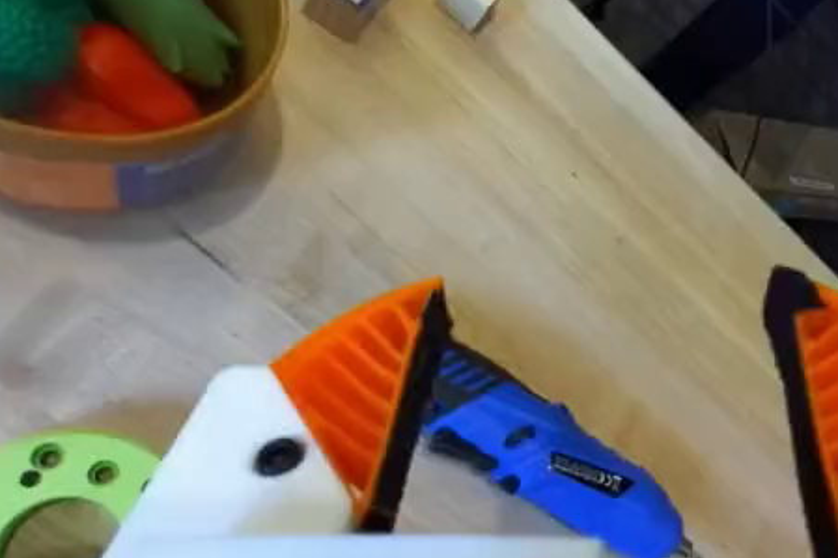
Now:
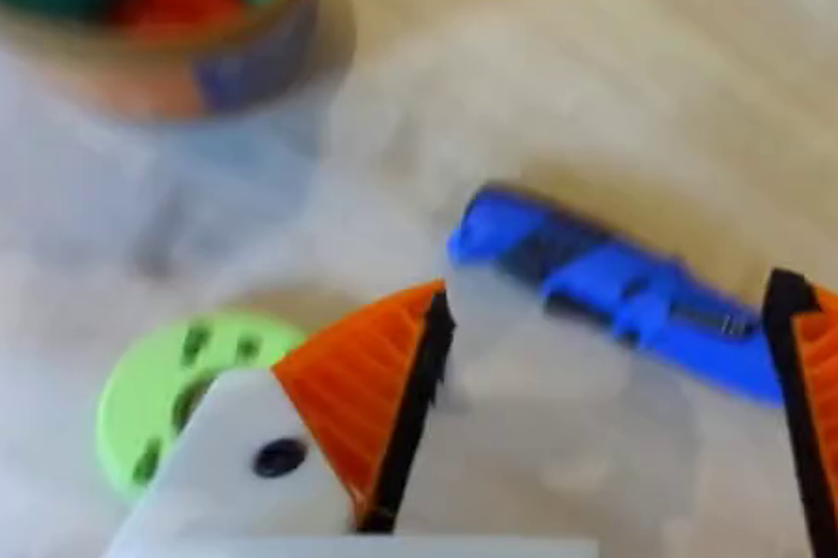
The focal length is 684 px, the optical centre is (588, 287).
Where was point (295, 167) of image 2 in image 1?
[192, 274]
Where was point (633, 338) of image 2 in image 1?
[513, 483]
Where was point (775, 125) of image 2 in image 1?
[660, 286]
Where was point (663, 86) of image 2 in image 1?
[565, 238]
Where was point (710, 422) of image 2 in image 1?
out of view
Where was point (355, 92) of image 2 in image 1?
[269, 207]
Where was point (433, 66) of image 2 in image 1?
[352, 192]
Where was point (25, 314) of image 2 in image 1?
out of view
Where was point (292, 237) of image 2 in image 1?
[175, 347]
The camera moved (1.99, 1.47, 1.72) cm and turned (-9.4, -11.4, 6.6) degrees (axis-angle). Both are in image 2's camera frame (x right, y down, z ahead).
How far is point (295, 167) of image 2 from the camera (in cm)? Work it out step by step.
In image 1: (192, 274)
Lens distortion: small
With the camera's turn undone = (192, 274) rotated by (9.4, 11.4, -6.6) degrees = (349, 201)
Parallax in x = 349 - 295 = 54 px
Pixels from centre = 349 - 588 = -239 px
Depth = (focal length * move right - pixels from centre * move ahead) / parallax = (684 * 1.99 - (-239) * 1.72) / 54 = (1361.16 - (-411.08)) / 54 = 1772.24 / 54 = 32.8 cm
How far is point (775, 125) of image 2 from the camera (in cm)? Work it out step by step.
In image 1: (660, 286)
Lens distortion: small
With the camera's turn undone = (660, 286) rotated by (9.4, 11.4, -6.6) degrees = (797, 153)
Parallax in y = 153 - 125 = 28 px
Pixels from centre = 153 - 287 = -134 px
Depth = (focal length * move down - pixels from centre * move ahead) / parallax = (684 * 1.47 - (-134) * 1.72) / 28 = (1005.48 - (-230.48)) / 28 = 1235.96 / 28 = 44.1 cm
